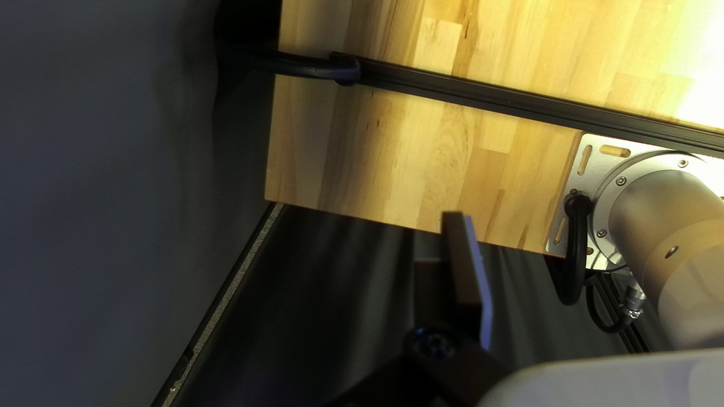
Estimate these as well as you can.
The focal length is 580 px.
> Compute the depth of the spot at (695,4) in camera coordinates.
475 millimeters
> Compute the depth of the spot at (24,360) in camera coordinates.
429 millimeters
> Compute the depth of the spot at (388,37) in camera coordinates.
513 millimeters
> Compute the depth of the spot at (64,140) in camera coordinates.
424 millimeters
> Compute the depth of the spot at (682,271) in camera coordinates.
391 millimeters
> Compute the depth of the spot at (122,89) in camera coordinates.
488 millimeters
